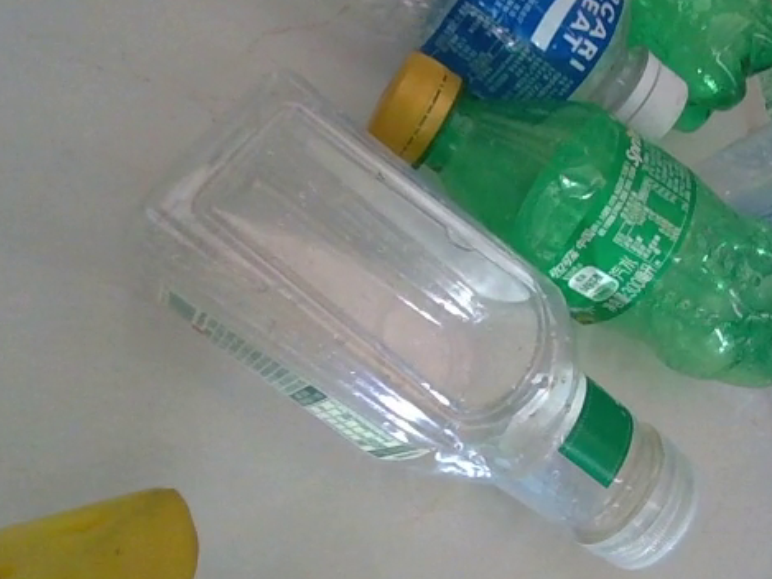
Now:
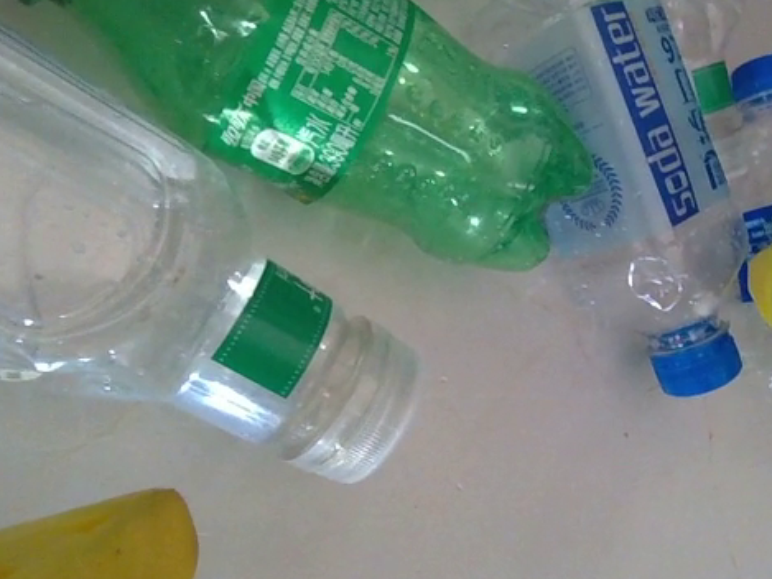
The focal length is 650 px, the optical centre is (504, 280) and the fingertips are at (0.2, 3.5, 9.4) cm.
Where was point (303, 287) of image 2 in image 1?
[608, 397]
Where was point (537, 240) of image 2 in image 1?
out of view
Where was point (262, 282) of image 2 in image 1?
[588, 392]
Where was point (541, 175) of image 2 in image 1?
out of view
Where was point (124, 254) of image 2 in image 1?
[519, 364]
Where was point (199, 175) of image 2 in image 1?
[558, 302]
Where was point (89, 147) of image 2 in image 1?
[500, 282]
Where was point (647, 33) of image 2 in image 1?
out of view
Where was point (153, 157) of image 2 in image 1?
[538, 290]
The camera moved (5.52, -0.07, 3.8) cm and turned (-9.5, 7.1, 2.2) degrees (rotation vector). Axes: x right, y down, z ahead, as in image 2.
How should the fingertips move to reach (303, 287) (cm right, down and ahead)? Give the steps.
Match in image 1: (608, 397)
Lens distortion: small
Corrected for the turn = (608, 397) rotated by (9.5, -7.1, -2.2) degrees = (528, 285)
Shift in x = 528 − 303 = 225 px
Pixels from centre = 528 − 504 = 24 px
Depth = (focal length × move right − pixels from centre × move ahead) ÷ shift = (650 × 5.52 − 24 × 3.8) ÷ 225 = (3588 − 91.2) ÷ 225 = 3496.8 ÷ 225 = 15.5 cm
Right of the camera = (x − centre x) × depth ÷ focal length = (303 − 504) × 15.5 ÷ 650 = -4.8 cm
Down from the camera = (y − centre y) × depth ÷ focal length = (287 − 280) × 15.5 ÷ 650 = 0.2 cm
Offset = (right, down, depth) − fingertips = (-4.8, 0.2, 15.5) − (0.2, 3.5, 9.4) = (-5.0, -3.3, 6.1) cm
Would the fingertips close on that exact spot? no
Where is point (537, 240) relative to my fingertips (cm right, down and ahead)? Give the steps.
Match in image 1: out of view, so can't triangulate
Estimated depth ≈ 19.3 cm
Right of the camera = (x − centre x) × depth ÷ focal length = (537 − 504) × 19.3 ÷ 650 = 1.0 cm
Down from the camera = (y − centre y) × depth ÷ focal length = (240 − 280) × 19.3 ÷ 650 = -1.2 cm
Offset = (right, down, depth) − fingertips = (1.0, -1.2, 19.3) − (0.2, 3.5, 9.4) = (0.8, -4.7, 9.9) cm
Would the fingertips close on that exact spot? no
